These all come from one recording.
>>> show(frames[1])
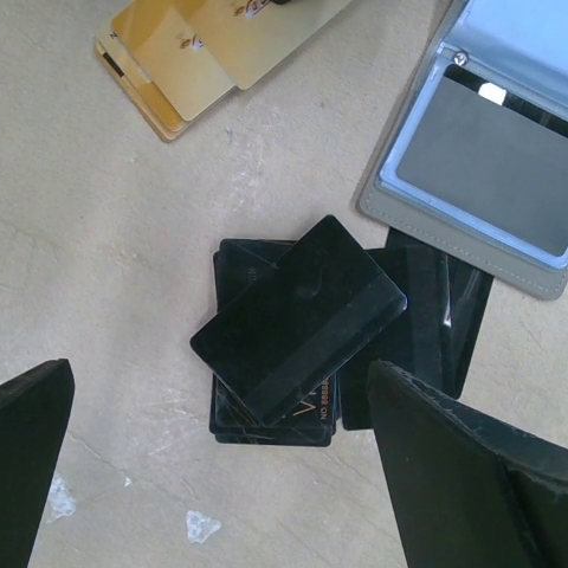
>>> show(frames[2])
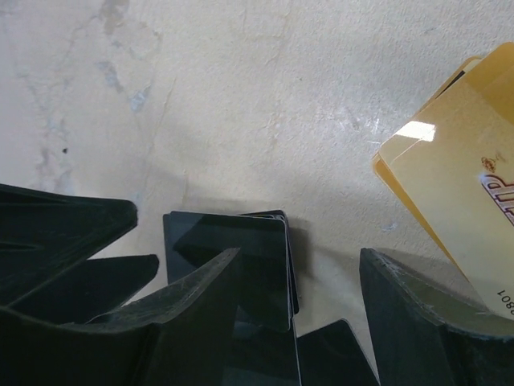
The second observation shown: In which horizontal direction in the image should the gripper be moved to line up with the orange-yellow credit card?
Right.
